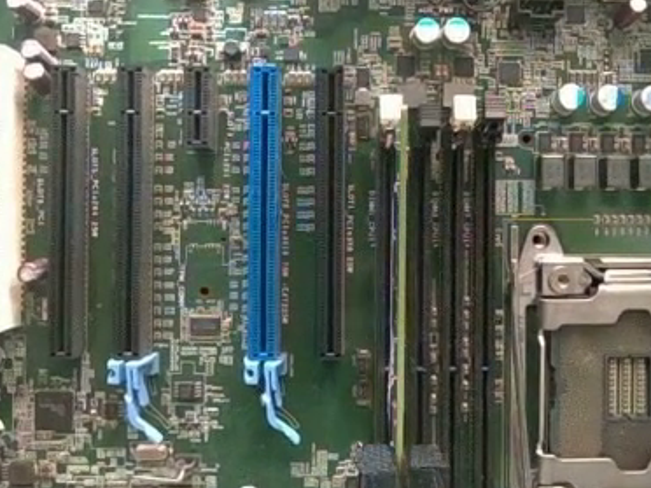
The camera sees point (6, 23) at a depth of 224 millimetres.
The camera sees point (60, 385) at a depth of 228 millimetres.
The camera sees point (566, 230) at a depth of 221 millimetres.
The camera sees point (97, 282) at a depth of 226 millimetres.
The camera sees point (462, 242) at a depth of 220 millimetres.
The camera sees point (475, 375) at a depth of 221 millimetres.
Along the camera's viewing axis, point (9, 277) is 218 millimetres out.
